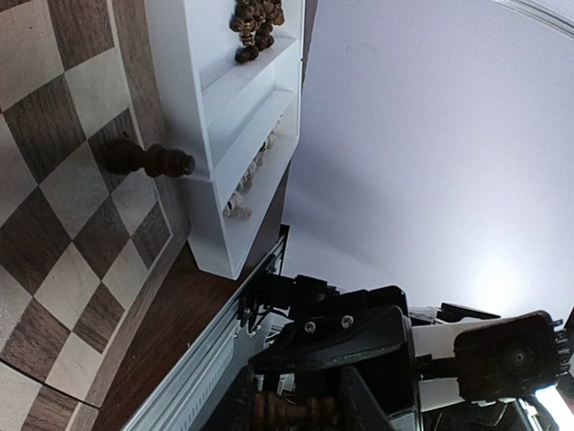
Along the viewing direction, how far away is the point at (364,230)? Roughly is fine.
73 centimetres

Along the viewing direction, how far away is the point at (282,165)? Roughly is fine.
41 centimetres

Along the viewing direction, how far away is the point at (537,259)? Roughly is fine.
66 centimetres

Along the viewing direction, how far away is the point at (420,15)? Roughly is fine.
57 centimetres

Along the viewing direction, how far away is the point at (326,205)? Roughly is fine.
73 centimetres

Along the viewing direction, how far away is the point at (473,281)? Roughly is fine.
72 centimetres

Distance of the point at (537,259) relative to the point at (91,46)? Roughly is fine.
97 centimetres

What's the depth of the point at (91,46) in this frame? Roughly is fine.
9 centimetres

